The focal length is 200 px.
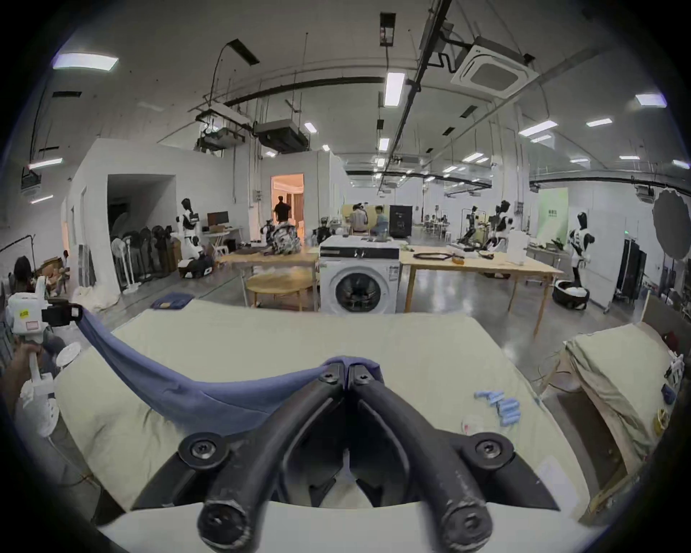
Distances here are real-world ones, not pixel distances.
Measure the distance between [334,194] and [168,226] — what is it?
5109 mm

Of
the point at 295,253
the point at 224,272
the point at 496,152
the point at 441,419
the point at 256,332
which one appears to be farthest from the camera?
the point at 496,152

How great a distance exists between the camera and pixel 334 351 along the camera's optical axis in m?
0.757

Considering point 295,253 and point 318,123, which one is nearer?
point 295,253

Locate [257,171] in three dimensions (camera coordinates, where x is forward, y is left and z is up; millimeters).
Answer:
(5633, 2829, 3371)

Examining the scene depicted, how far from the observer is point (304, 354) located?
2.427ft

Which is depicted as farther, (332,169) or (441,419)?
(332,169)

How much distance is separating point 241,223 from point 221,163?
203.4 centimetres

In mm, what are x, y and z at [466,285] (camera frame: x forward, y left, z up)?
(3160, -2107, -151)

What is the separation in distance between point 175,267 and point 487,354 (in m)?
5.637

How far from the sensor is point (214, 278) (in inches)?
131.00

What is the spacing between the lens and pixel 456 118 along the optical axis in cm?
549.0

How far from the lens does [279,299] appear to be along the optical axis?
2529mm

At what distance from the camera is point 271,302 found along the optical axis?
240.2 cm

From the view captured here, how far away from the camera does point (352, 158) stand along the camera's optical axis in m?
7.842

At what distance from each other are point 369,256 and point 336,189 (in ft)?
19.981

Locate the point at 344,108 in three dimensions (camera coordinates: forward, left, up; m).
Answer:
(5.858, 0.039, 6.151)

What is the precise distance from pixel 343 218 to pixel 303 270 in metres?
5.487

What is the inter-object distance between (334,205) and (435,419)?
686.7cm

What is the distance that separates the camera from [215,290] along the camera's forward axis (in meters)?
2.760

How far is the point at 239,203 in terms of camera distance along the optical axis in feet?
18.018

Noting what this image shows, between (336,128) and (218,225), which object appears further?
(336,128)

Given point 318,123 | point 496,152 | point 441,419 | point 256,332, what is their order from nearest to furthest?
point 441,419, point 256,332, point 496,152, point 318,123
